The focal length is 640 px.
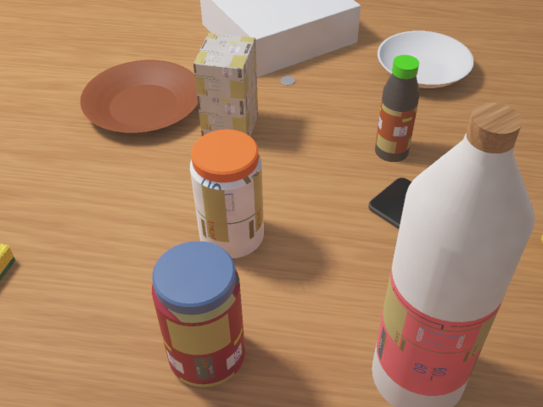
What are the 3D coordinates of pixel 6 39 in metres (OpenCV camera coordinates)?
(-0.423, -0.262, 1.027)

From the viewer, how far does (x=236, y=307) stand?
545 mm

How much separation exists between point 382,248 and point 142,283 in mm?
267

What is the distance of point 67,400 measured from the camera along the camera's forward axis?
59.8 cm

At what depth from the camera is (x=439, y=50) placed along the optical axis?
38.28 inches

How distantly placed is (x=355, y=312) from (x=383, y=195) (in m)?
0.168

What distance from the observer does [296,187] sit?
2.586ft

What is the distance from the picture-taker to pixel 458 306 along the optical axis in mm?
456

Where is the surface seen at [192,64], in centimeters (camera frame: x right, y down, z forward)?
(-12.0, -21.2, 97.5)

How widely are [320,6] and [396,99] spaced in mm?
285

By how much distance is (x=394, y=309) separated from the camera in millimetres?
509

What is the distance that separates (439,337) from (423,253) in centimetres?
8.9

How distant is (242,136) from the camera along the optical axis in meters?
0.652

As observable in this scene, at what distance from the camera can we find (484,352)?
0.627 m

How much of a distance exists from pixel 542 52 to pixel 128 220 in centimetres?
68.2

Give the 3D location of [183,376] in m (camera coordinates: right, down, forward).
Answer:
(-0.081, 0.159, 0.593)

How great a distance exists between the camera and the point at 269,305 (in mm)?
668
